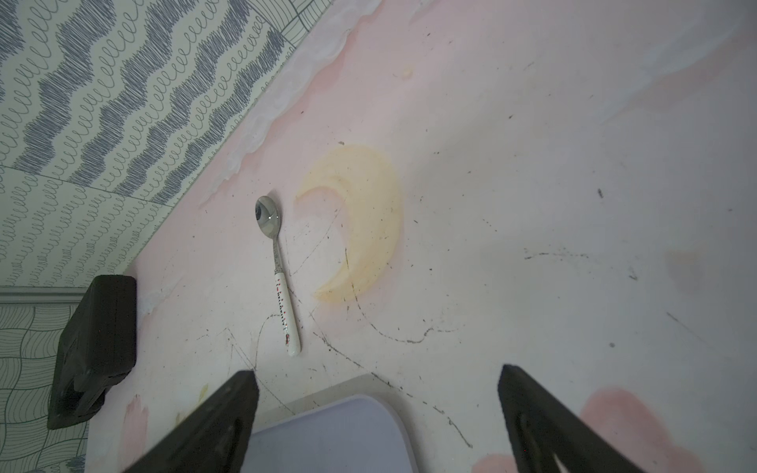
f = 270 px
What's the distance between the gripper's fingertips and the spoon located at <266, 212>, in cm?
I estimate 26.5 centimetres.

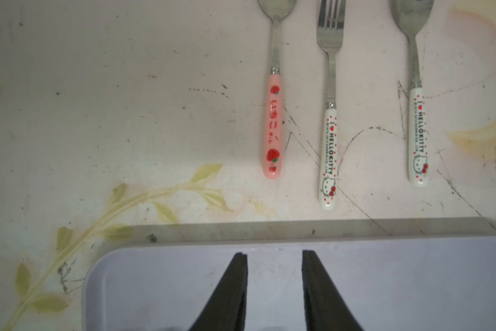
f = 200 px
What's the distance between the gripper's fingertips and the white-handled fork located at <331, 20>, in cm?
I estimate 18.4 centimetres.

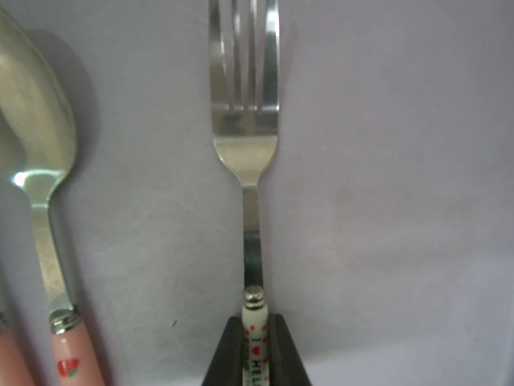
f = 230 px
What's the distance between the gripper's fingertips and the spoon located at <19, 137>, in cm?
I estimate 10.5 centimetres.

